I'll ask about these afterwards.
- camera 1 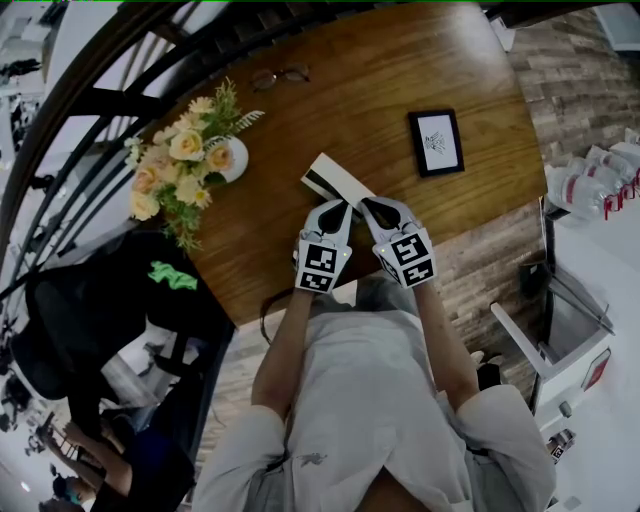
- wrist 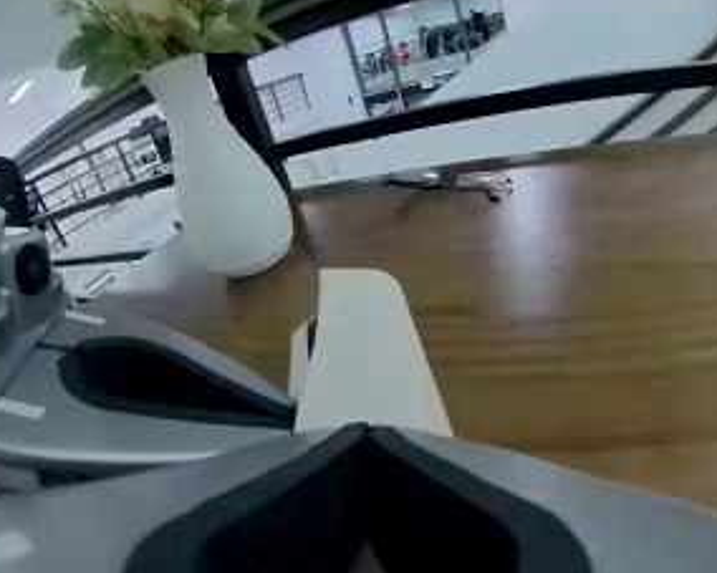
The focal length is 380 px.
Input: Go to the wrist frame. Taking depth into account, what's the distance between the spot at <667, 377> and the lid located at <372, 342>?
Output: Best guess: 14.0 cm.
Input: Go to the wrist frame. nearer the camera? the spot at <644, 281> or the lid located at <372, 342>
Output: The lid located at <372, 342> is nearer the lens.
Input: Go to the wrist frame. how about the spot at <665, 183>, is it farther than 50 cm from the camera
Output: no
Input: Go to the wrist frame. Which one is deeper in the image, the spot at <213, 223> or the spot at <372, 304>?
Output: The spot at <213, 223>.
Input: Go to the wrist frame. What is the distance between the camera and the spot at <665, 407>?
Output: Depth: 13.8 cm.
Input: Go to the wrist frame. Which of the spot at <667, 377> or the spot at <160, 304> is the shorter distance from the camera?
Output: Looks like the spot at <667, 377>.
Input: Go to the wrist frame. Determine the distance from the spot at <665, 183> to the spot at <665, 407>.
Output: 23.9 cm or so.
